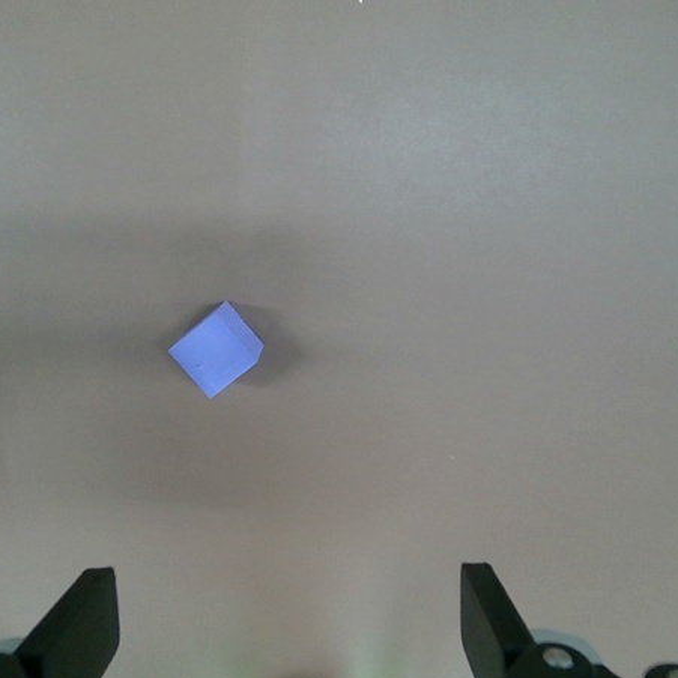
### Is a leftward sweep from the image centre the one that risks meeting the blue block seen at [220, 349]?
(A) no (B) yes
(B) yes

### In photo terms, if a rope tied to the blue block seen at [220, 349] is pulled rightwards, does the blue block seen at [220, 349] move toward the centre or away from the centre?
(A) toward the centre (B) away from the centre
(A) toward the centre

